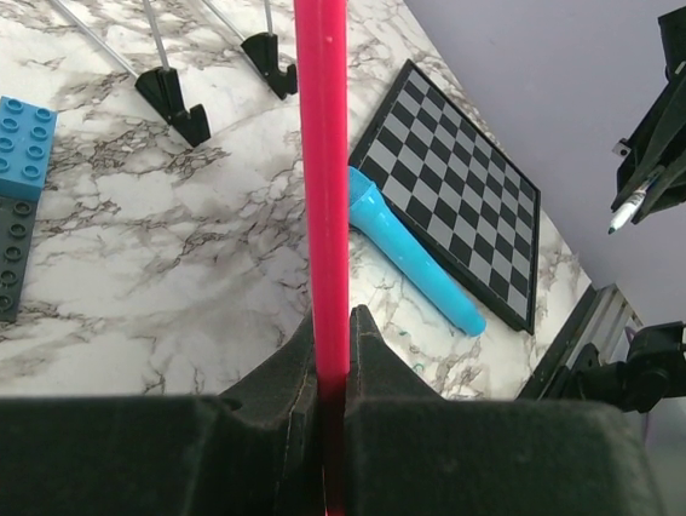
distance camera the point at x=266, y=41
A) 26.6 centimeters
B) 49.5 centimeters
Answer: B
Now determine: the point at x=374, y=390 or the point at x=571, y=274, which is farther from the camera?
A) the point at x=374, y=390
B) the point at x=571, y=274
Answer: B
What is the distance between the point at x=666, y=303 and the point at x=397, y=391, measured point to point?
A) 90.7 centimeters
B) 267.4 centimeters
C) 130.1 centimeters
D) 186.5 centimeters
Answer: A
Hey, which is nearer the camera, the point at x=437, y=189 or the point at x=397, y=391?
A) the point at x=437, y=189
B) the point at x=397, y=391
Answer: B
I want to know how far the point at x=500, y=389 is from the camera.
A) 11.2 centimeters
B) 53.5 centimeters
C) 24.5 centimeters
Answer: B
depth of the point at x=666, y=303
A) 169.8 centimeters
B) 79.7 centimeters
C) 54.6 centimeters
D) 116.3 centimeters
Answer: B
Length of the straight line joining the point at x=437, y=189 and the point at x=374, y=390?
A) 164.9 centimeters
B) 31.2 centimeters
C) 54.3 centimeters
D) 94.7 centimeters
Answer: C
